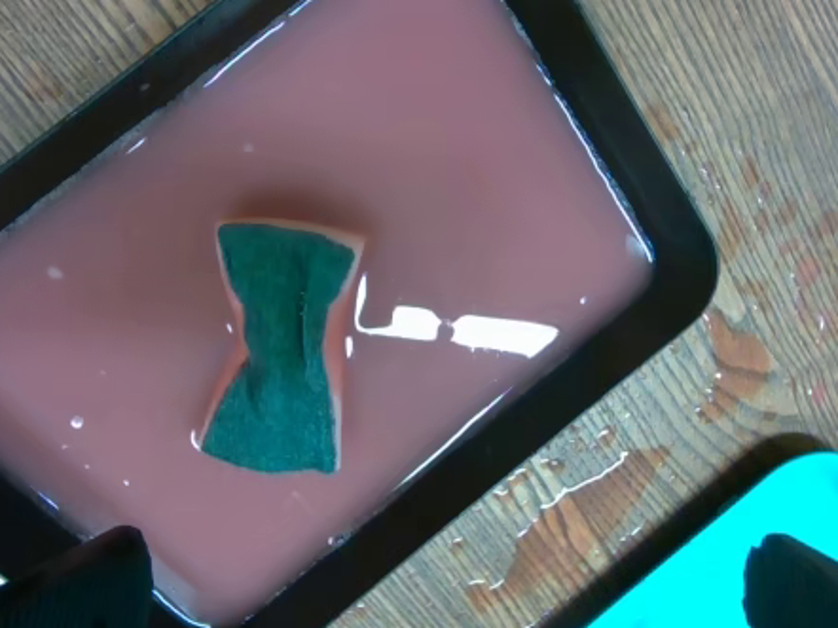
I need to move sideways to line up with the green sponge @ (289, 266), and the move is 5.4 centimetres left.
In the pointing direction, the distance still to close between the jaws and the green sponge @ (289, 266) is 13.0 centimetres.
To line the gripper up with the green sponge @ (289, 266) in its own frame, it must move 0.3 centimetres up.
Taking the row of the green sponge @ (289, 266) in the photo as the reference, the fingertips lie below it.
